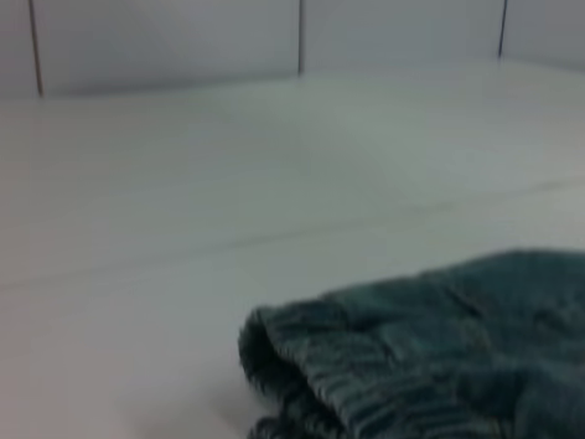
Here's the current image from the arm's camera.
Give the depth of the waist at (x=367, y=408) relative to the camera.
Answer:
Around 280 millimetres.
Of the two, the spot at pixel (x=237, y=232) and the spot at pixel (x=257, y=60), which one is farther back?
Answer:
The spot at pixel (x=257, y=60) is further.
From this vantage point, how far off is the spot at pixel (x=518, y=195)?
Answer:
Around 626 millimetres.
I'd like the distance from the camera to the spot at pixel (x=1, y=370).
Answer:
The spot at pixel (x=1, y=370) sits about 363 millimetres away.
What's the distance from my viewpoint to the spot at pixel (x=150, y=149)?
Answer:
Roughly 748 millimetres.
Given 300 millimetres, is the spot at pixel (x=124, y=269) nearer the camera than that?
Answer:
No
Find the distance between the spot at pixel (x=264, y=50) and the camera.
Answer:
The spot at pixel (x=264, y=50) sits about 1103 millimetres away.
